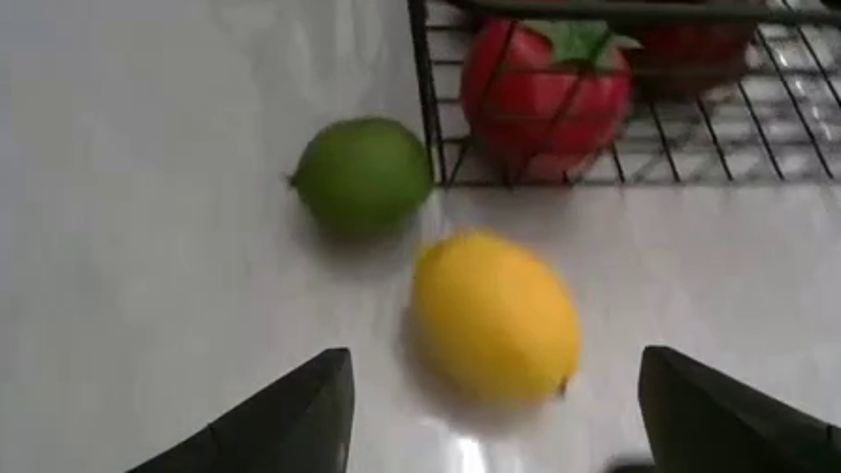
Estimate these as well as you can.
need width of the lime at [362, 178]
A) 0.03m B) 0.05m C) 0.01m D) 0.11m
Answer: B) 0.05m
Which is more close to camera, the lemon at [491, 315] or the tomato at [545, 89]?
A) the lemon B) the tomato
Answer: A) the lemon
